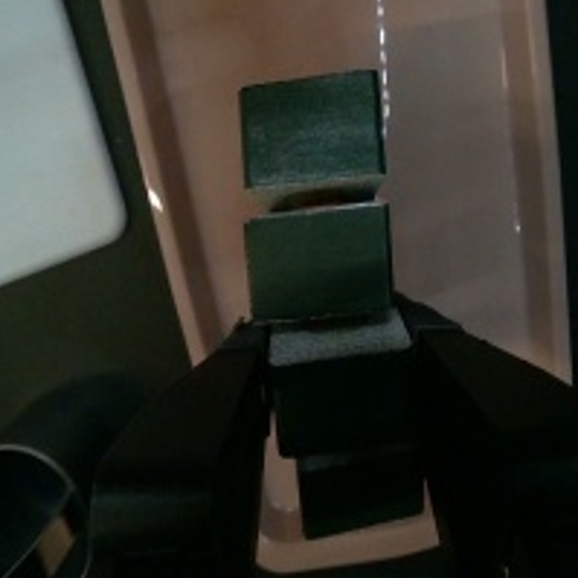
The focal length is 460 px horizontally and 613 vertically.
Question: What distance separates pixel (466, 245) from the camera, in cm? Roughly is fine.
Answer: 19 cm.

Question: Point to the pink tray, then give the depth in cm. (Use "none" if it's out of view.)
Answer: (492, 193), 18 cm

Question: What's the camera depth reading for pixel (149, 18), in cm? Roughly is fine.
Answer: 18 cm.

